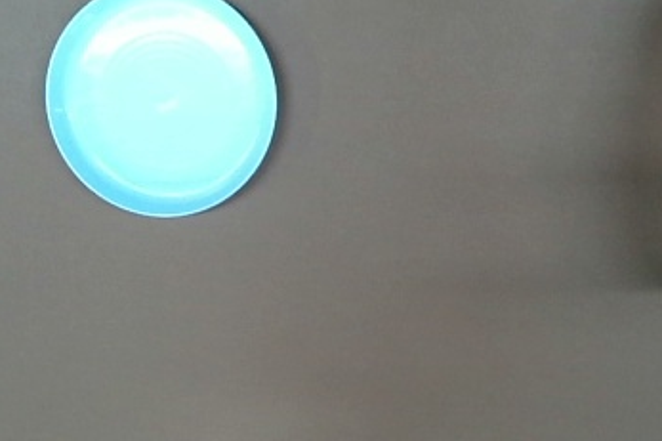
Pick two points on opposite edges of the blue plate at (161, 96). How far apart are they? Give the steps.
Physical size ≈ 18.4 cm
Opposite edges: (46, 99), (275, 99)
Size in the image = 275 − 46 = 229 px
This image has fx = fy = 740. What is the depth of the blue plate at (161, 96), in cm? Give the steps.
Distance = focal length × physical size ÷ size in the image = 740 × 18.4 ÷ 229 = 59.5 cm
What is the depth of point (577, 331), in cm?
62.4
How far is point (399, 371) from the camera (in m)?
0.636
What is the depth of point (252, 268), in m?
0.624
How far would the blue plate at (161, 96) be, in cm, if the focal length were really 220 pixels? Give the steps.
Distance = focal length × physical size ÷ size in the image = 220 × 18.4 ÷ 229 = 17.7 cm
